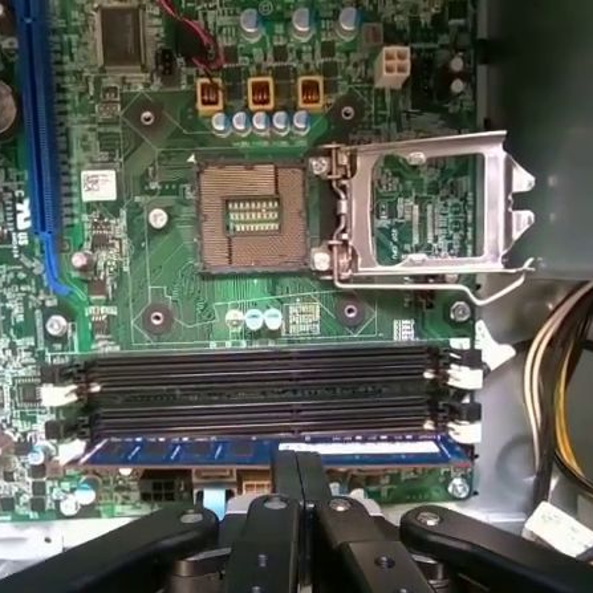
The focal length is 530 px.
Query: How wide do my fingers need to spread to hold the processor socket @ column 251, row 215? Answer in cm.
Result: 4.0 centimeters
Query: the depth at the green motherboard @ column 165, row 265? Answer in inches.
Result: 7.9 inches
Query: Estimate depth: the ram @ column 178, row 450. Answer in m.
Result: 0.191 meters
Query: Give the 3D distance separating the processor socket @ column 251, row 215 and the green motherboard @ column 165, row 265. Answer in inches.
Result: 1.5 inches
